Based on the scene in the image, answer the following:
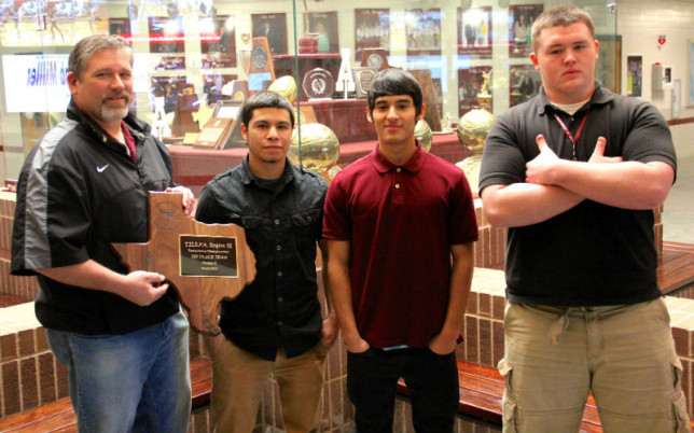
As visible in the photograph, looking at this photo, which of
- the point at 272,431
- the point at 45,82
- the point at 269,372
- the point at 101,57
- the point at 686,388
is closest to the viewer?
the point at 101,57

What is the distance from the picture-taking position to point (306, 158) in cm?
331

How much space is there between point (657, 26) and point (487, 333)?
9.21 m

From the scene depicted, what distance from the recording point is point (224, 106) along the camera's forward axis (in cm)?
378

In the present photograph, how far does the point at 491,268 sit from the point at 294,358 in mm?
2159

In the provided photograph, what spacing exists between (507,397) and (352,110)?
2.22 metres

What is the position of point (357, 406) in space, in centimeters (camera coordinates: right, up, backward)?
(3, -54, -218)

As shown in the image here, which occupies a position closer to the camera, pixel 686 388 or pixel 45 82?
pixel 686 388

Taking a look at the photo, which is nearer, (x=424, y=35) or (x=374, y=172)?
(x=374, y=172)

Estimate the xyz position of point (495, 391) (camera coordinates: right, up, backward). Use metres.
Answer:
(0.59, -0.70, -3.09)

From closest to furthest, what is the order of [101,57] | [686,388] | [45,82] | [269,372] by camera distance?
[101,57] < [269,372] < [686,388] < [45,82]

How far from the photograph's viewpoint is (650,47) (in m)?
11.0

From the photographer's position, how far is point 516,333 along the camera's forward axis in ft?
6.59

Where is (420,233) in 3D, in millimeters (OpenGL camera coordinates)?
(198, -45, -2080)

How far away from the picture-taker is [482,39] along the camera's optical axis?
209 inches

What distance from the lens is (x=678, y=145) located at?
12.0 m

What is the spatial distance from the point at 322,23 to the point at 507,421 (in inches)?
95.2

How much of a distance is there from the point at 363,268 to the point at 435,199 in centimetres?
27

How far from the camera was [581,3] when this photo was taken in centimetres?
489

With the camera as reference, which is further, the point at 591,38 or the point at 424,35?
the point at 424,35

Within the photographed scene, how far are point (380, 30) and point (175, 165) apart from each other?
62.9 inches

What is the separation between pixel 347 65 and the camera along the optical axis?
4.24 metres

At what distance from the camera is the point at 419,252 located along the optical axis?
2084 mm
